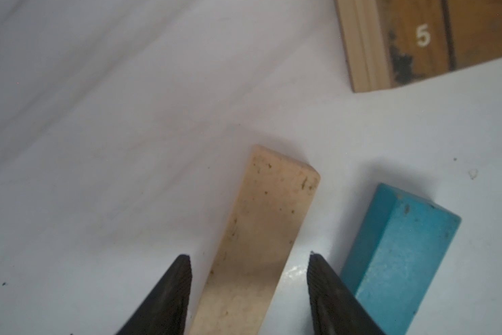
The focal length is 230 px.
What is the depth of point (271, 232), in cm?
9.5
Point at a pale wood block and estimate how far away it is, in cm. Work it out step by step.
Position in the image: (265, 222)
Edge pixels: (219, 244), (283, 268)
Apparent span = sqrt((283 - 219)^2 + (268 - 244)^2) = 68 px
True span ≈ 2.9 cm
Depth = focal length * true span / apparent span = 230 * 2.9 / 68 = 9.8 cm
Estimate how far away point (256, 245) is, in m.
0.096
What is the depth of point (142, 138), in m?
0.103
